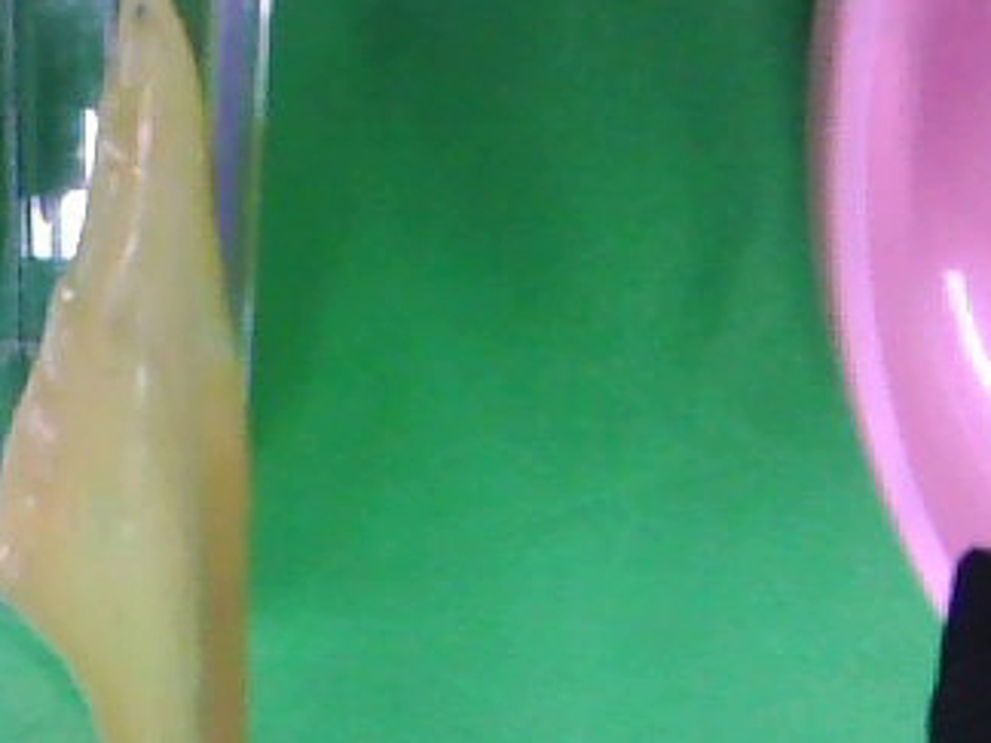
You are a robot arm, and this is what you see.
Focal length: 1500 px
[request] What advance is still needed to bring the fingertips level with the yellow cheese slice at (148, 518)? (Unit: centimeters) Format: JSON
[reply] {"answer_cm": 3}
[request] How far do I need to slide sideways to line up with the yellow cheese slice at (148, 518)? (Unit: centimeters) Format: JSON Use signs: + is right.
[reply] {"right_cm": -2}
